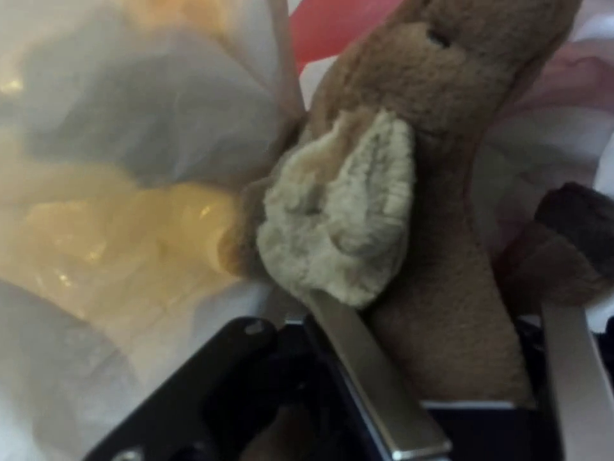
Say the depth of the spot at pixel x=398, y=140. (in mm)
101 mm

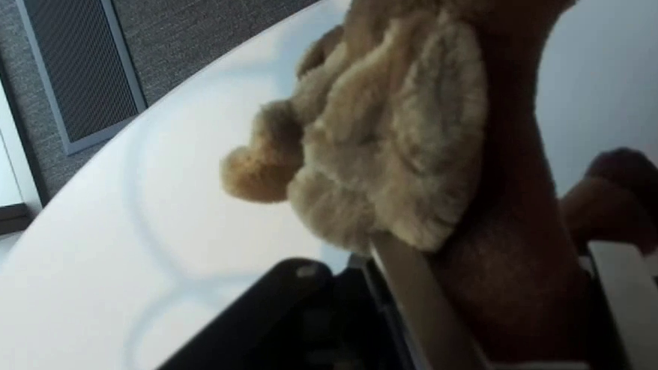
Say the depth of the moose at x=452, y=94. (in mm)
107 mm

